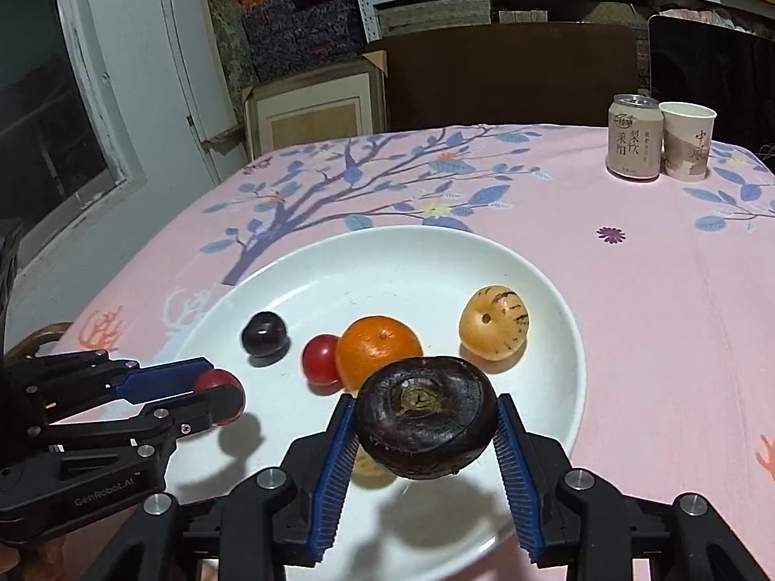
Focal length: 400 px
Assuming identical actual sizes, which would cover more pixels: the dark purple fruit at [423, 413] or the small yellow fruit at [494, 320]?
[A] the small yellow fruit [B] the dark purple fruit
B
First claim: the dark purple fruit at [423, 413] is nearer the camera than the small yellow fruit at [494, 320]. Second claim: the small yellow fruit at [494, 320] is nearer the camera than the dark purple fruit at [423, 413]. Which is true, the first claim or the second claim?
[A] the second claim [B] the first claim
B
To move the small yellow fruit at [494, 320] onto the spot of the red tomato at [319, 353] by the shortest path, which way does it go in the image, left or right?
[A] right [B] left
B
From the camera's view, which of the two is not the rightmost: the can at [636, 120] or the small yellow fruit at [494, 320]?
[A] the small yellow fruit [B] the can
A
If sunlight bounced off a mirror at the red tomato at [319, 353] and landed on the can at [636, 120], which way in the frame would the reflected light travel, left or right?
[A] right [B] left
A
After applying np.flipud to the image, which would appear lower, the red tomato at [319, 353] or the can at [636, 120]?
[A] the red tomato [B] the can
B
